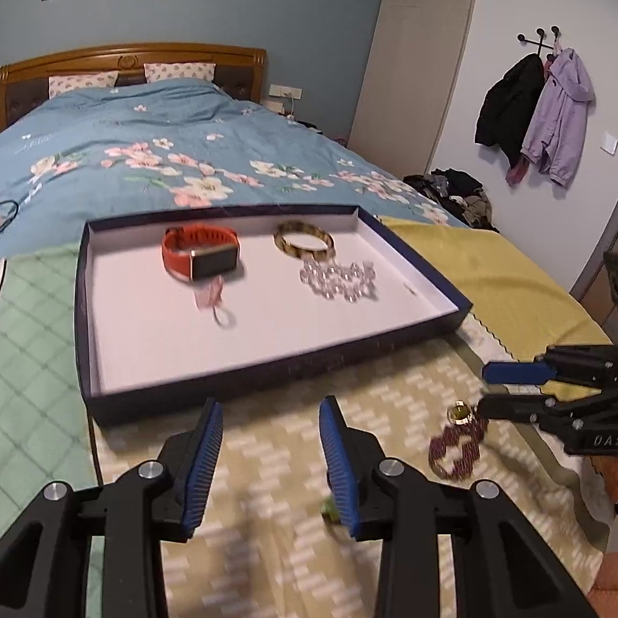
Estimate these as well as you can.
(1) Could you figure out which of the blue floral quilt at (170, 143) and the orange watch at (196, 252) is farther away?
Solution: blue floral quilt
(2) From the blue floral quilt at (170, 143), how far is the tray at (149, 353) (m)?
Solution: 0.811
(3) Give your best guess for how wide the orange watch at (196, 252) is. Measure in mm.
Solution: 62
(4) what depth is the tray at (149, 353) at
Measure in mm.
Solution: 199
